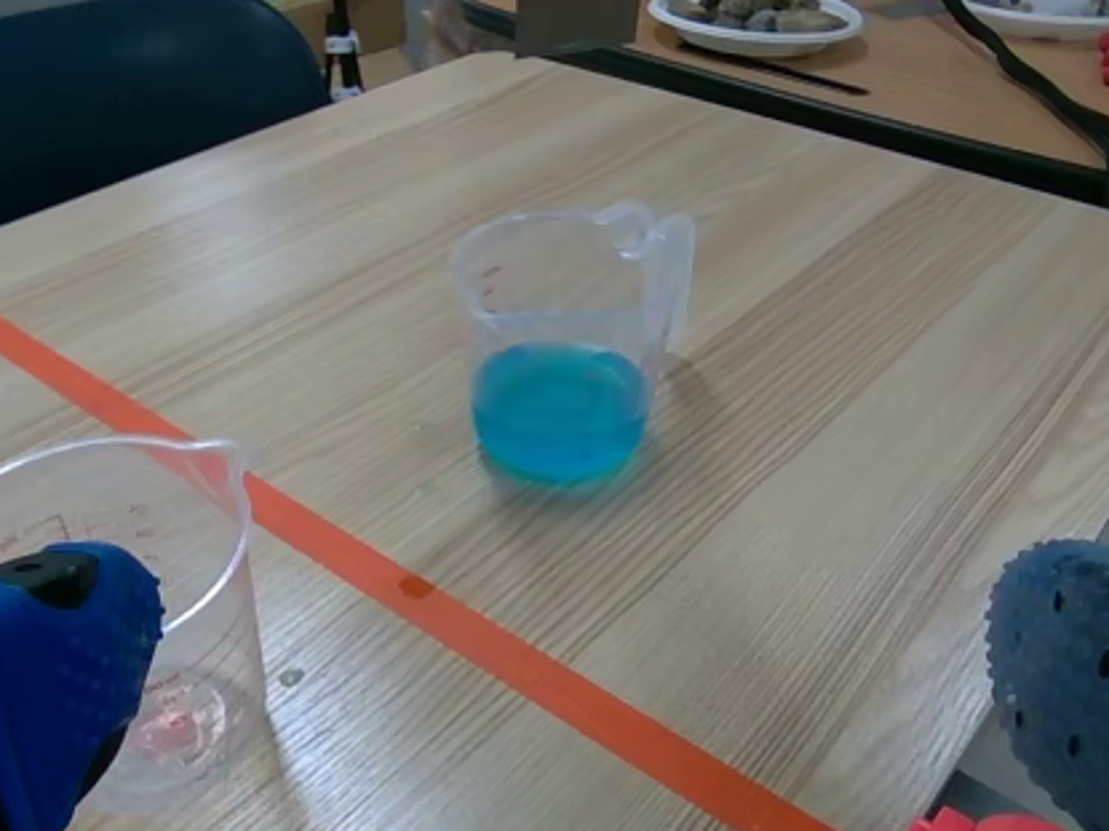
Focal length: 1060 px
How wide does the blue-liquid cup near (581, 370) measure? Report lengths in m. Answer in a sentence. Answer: The breadth of the blue-liquid cup near (581, 370) is about 0.085 meters.
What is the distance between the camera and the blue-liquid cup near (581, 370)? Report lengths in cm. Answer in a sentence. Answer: Along the camera's viewing axis, the blue-liquid cup near (581, 370) is 40.5 centimeters out.
